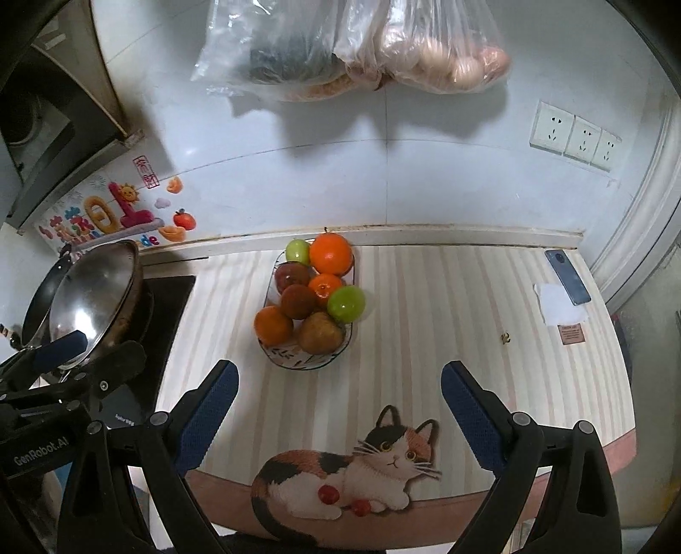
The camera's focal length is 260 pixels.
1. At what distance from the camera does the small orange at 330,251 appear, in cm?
44.6 cm
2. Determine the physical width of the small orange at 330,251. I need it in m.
0.075 m
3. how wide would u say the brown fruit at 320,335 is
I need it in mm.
61 mm
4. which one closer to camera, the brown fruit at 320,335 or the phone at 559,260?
the brown fruit
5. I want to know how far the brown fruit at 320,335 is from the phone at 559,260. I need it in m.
0.571 m
